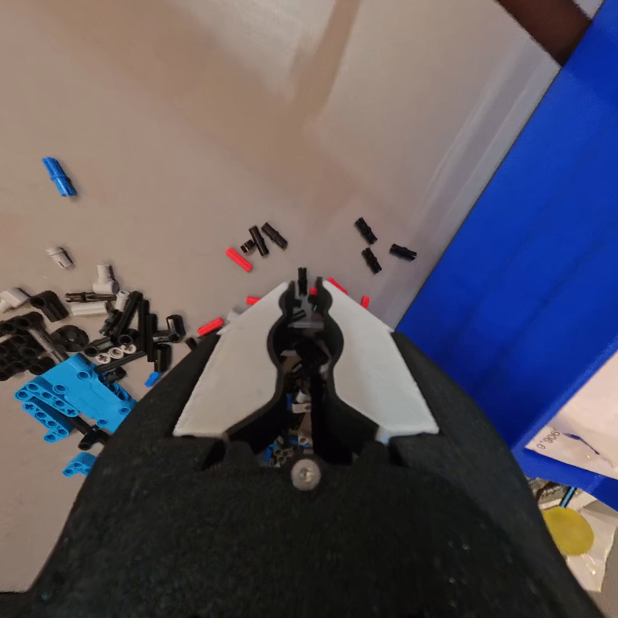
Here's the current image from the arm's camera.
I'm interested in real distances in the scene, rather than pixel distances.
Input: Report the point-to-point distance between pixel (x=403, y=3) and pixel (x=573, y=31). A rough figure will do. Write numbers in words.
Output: Nine centimetres
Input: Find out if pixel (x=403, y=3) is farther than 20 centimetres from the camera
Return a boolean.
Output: False
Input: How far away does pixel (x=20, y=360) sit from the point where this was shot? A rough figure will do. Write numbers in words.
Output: Fourteen centimetres
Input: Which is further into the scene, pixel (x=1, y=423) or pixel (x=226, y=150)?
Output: Pixel (x=1, y=423)
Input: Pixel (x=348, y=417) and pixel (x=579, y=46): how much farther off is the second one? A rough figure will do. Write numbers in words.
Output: Six centimetres
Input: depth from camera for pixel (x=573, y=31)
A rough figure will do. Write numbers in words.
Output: Thirteen centimetres
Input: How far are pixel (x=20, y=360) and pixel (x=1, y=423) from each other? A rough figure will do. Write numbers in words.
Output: Six centimetres
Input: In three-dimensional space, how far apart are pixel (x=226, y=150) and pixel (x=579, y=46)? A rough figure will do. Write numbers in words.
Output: Eighteen centimetres
